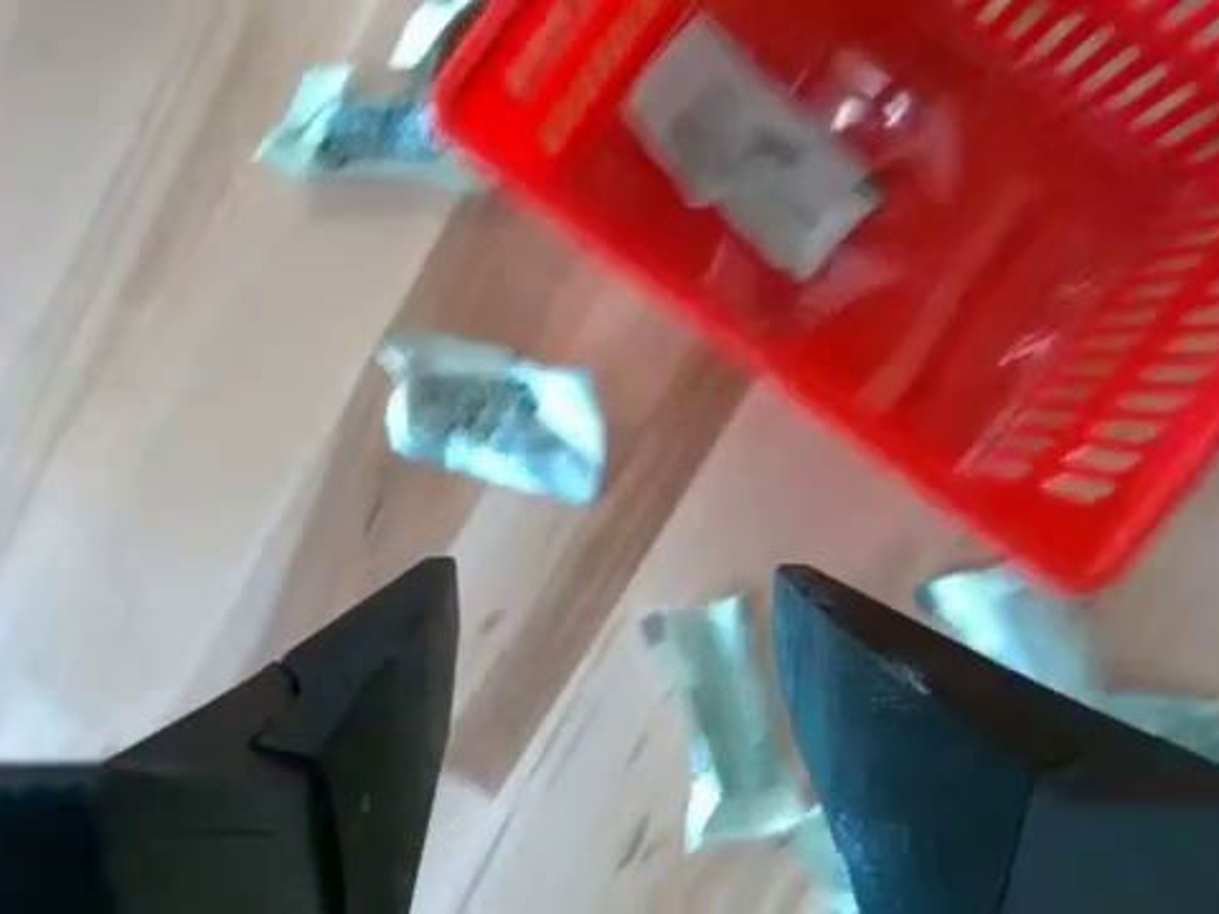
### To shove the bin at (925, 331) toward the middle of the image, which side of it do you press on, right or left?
right

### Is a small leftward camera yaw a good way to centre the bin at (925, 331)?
no

